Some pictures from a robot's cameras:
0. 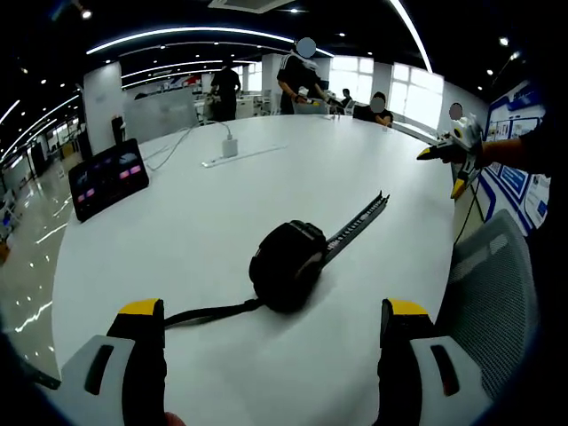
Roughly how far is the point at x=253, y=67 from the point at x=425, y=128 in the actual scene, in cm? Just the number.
561
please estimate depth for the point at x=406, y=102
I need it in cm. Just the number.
353
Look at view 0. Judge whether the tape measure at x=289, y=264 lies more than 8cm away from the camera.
yes
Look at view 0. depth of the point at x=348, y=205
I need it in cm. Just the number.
36
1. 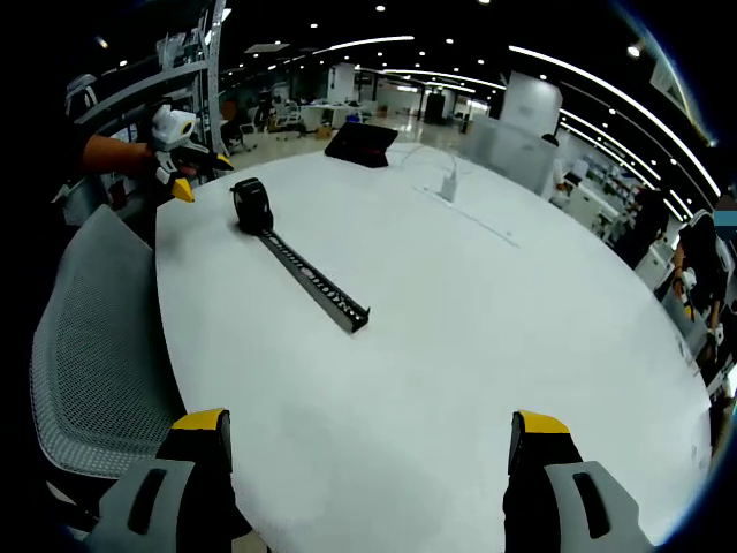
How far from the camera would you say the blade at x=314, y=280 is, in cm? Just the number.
28
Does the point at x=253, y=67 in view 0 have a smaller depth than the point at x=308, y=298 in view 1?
no
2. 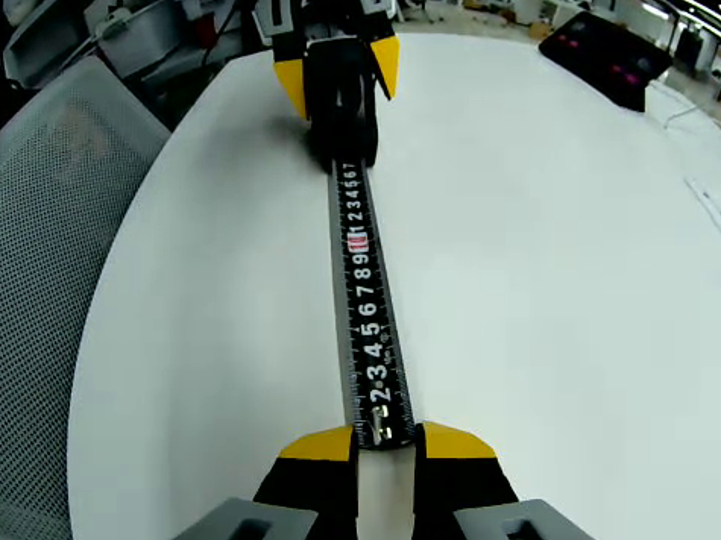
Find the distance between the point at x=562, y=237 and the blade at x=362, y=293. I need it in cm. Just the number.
12
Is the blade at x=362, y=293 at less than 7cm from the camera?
no
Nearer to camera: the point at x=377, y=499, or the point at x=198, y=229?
point at x=377, y=499
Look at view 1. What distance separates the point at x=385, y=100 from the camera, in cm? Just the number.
424
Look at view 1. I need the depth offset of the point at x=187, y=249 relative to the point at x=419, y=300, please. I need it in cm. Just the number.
4
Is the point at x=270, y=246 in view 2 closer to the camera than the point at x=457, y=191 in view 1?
yes
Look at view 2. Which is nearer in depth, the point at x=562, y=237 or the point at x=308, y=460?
point at x=308, y=460
